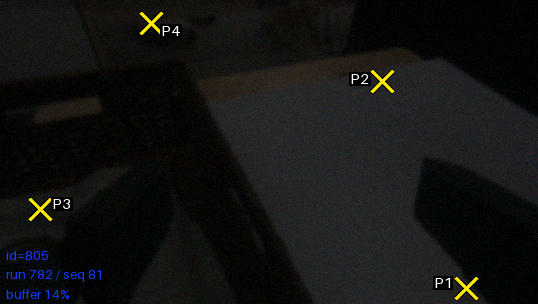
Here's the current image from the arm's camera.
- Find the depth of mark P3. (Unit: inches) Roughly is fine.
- about 9 in
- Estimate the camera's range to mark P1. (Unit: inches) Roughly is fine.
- about 11 in
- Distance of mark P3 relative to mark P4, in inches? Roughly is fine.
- about 72 in
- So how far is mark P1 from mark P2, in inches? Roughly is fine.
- about 15 in
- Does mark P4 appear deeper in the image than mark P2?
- yes
